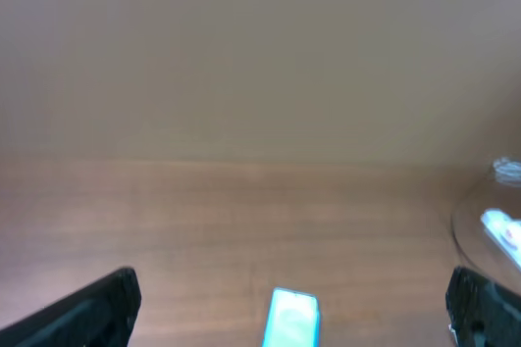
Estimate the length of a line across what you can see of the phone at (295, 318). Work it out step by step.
Real size ≈ 7.4 cm
Endpoints: (268, 317), (319, 319)
Size in pixels = sqrt((319 - 268)^2 + (319 - 317)^2) = 51 px
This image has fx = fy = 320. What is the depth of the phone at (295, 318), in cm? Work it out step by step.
Depth = focal length * real size / size in pixels = 320 * 7.4 / 51 = 46.4 cm
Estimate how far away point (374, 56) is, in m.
0.634
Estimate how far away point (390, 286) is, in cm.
53.3
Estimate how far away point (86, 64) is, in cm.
54.8
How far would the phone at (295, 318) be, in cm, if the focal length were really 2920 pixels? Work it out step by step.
Depth = focal length * real size / size in pixels = 2920 * 7.4 / 51 = 423.7 cm
